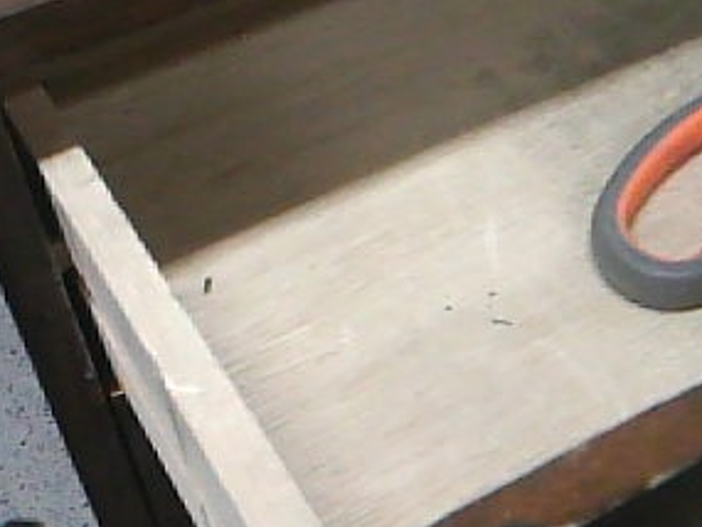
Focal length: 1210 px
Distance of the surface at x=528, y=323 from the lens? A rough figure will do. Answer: roughly 27 cm
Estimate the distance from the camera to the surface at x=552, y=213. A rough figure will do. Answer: roughly 29 cm
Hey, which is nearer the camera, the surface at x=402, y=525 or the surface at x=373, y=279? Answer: the surface at x=402, y=525
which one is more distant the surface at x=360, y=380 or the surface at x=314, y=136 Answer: the surface at x=314, y=136
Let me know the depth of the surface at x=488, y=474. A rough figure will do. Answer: roughly 24 cm
